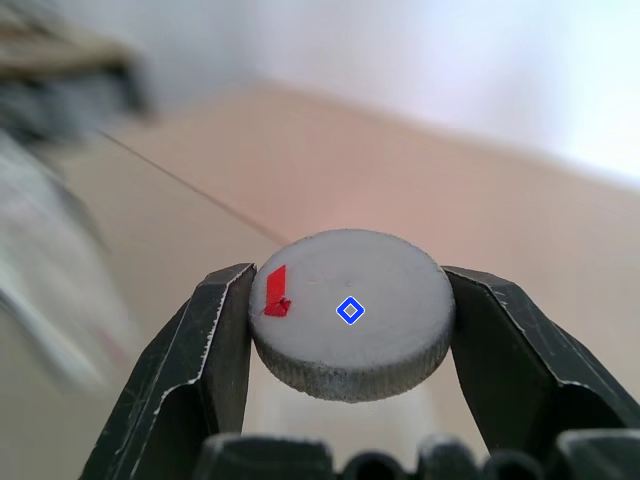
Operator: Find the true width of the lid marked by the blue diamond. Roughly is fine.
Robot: 4 centimetres
